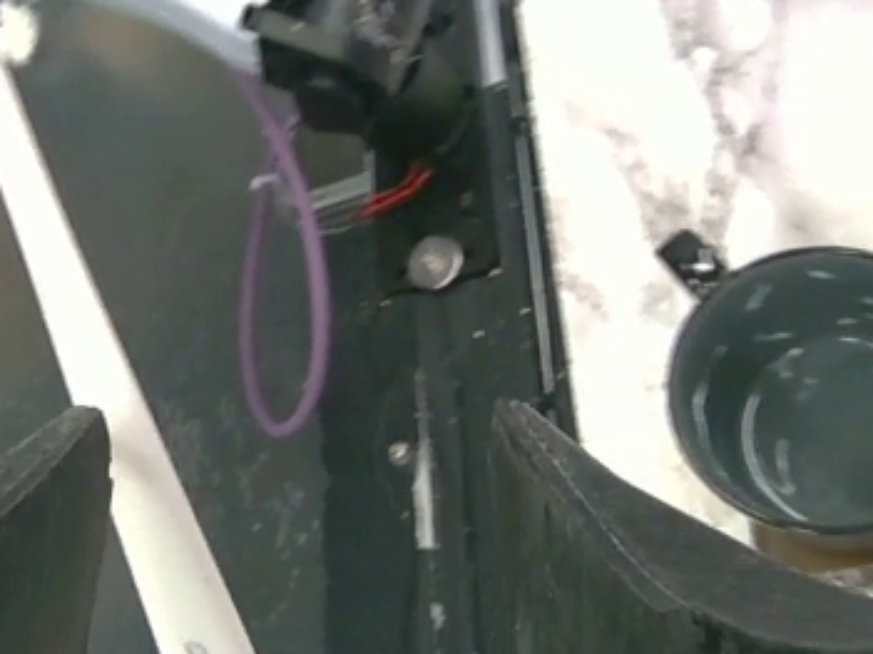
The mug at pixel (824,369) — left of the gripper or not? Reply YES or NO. NO
